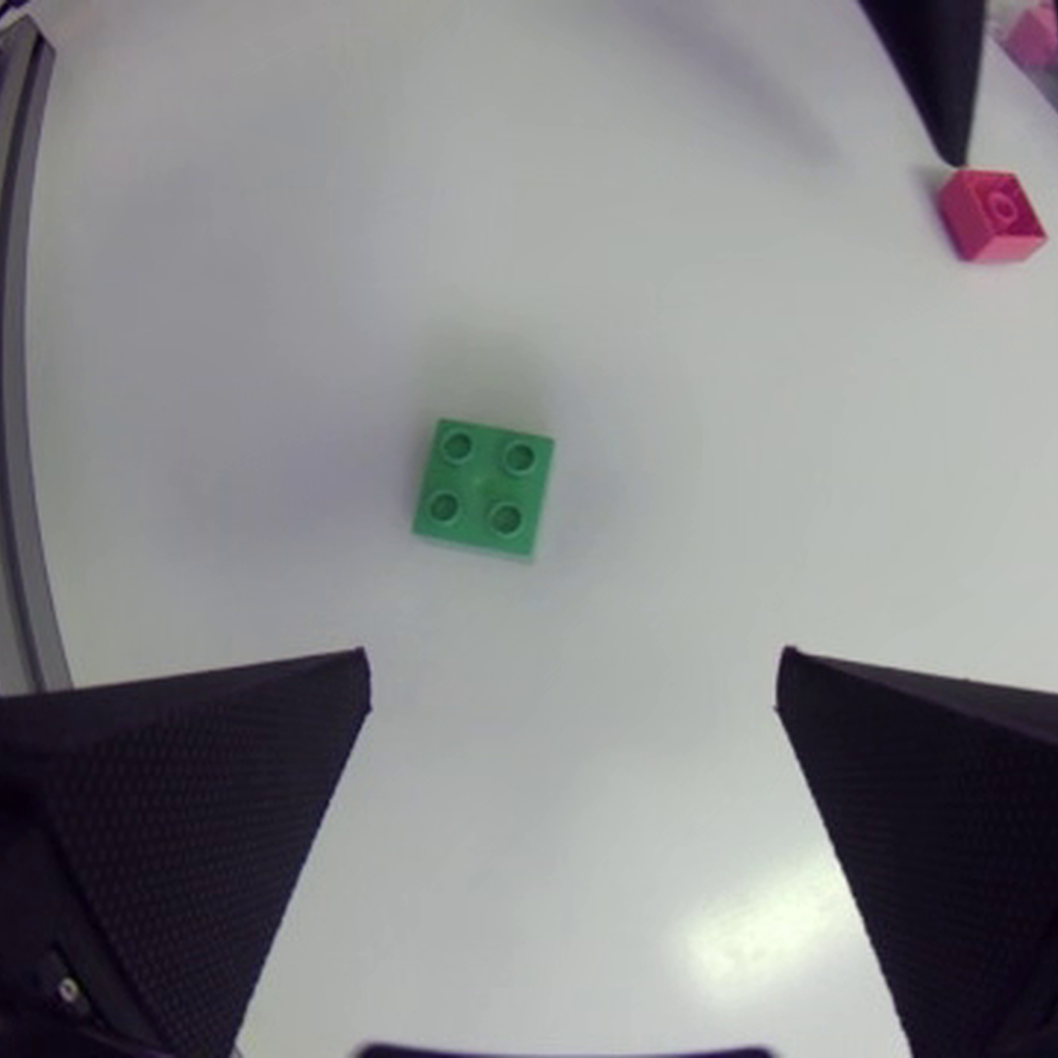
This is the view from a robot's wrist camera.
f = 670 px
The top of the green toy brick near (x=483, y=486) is 2.3 cm above the work surface.
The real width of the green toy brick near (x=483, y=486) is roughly 3.0 cm.
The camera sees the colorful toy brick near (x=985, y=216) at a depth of 19.7 cm.
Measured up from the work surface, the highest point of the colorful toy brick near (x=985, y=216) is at 2.3 cm.
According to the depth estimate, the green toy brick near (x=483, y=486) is 16.9 cm from the camera.
